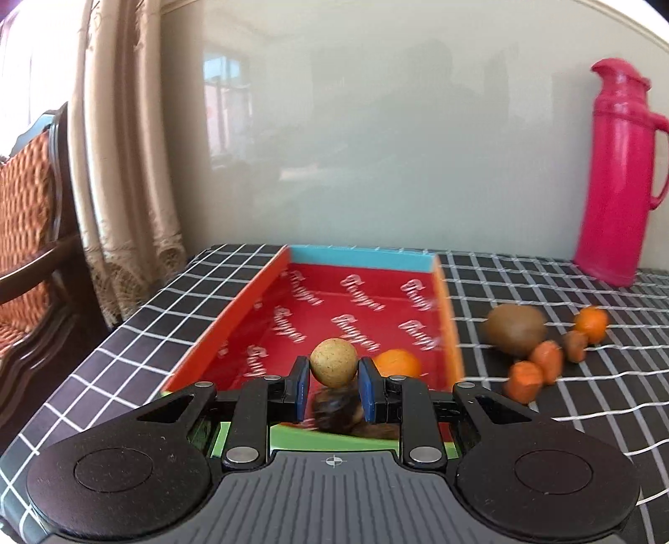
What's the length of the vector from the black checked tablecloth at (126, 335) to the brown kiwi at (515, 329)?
~39.6 cm
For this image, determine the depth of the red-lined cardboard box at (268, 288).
Around 30.3 cm.
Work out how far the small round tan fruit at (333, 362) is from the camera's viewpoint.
Somewhere near 12.6 cm.
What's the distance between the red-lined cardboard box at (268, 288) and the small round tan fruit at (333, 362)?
19.1 cm
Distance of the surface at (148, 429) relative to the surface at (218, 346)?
It comes to 15.8 cm.
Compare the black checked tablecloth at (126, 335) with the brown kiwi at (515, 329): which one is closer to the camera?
The brown kiwi is the nearer one.
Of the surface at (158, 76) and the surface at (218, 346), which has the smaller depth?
The surface at (218, 346), by the look of it.
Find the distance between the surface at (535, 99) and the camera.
I'd say 37.1 cm.
